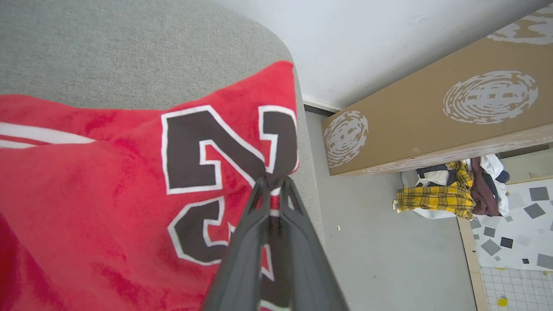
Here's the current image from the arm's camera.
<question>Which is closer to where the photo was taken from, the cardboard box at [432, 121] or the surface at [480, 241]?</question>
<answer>The cardboard box at [432, 121], I think.</answer>
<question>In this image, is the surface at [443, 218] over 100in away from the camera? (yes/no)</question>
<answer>No.</answer>
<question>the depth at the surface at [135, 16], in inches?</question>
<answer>9.2in.</answer>
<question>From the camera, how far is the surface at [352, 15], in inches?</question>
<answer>Estimated at 18.6in.</answer>
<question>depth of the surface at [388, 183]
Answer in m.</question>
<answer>1.047m.</answer>
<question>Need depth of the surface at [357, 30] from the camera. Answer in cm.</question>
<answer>Maybe 51.5cm.</answer>
